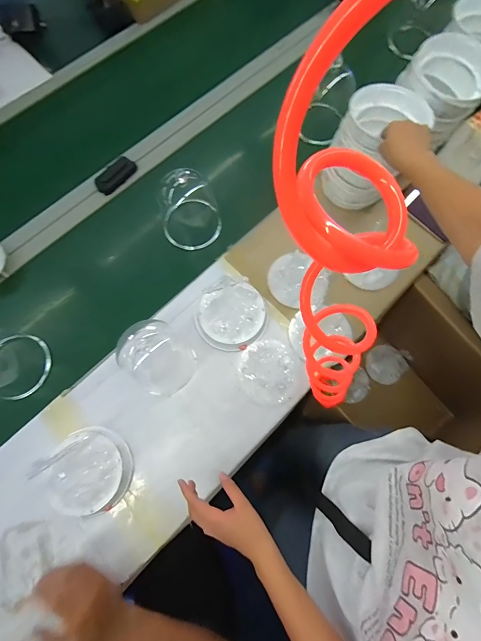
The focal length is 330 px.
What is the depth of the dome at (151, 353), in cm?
62.0
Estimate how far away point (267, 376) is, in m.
0.652
